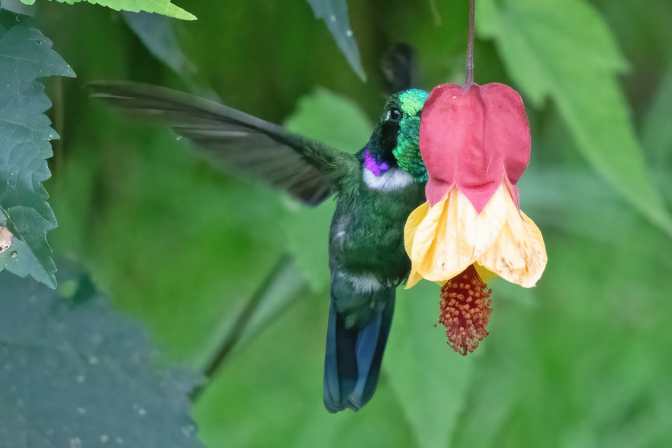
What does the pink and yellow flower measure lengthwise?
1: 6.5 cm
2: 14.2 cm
1
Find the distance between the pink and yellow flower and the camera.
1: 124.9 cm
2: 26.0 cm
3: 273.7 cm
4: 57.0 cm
2
